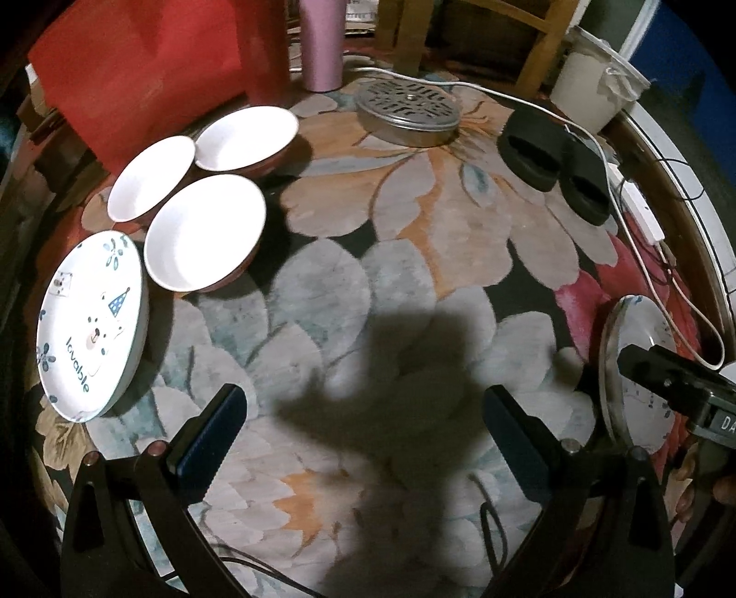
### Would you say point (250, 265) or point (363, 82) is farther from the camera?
Between point (363, 82) and point (250, 265), the one that lies farther from the camera is point (363, 82).

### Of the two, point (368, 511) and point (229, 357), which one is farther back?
Between point (368, 511) and point (229, 357), the greater distance from the camera belongs to point (229, 357).

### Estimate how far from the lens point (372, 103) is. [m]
Along the camera's viewing axis, point (372, 103) is 0.272m out.

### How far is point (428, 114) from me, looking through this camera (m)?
The distance between the lens and point (428, 114) is 0.274m.

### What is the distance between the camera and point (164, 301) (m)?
Seen from the camera, point (164, 301) lies at a depth of 0.208m.

